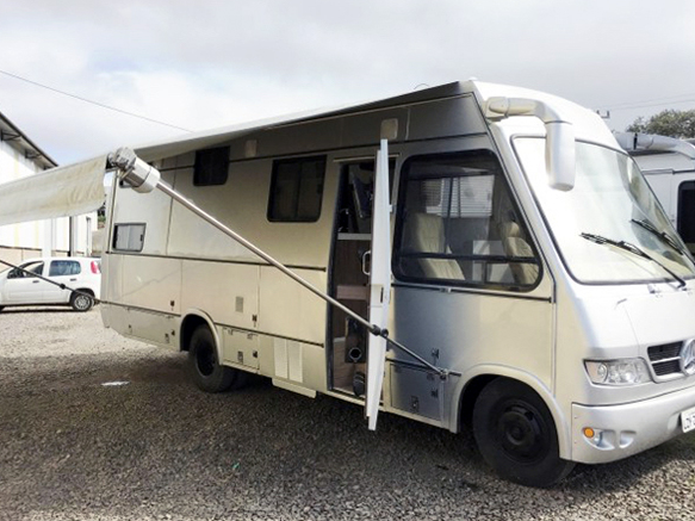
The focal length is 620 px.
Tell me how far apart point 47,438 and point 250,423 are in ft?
5.53

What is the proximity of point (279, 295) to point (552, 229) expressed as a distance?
2.54m

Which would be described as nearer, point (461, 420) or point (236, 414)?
point (461, 420)

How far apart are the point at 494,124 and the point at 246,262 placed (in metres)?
2.75

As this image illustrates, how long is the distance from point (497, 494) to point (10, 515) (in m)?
3.05

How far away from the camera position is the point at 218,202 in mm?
6245

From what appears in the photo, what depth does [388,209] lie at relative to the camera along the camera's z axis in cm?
410

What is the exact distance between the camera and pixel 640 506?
3867 mm

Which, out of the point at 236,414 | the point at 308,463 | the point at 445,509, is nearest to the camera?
the point at 445,509

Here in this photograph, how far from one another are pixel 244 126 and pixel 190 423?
2.68 m

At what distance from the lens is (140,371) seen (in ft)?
25.8

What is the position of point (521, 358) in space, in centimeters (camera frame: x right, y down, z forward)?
(110, 62, 387)

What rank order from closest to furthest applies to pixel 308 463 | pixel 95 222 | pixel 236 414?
1. pixel 308 463
2. pixel 236 414
3. pixel 95 222

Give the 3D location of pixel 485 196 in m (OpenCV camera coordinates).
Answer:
(0.94, -0.44, 4.17)

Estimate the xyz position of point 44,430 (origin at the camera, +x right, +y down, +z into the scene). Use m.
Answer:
(-2.62, 1.48, 5.38)

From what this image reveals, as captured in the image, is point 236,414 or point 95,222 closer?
point 236,414

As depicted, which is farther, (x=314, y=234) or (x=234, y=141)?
(x=234, y=141)

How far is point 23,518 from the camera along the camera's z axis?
12.4 ft

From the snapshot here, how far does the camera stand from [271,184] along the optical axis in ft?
18.6

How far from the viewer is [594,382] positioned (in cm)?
359

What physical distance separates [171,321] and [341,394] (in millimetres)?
2596

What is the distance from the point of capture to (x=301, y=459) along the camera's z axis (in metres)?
4.68

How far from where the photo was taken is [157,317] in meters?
6.91
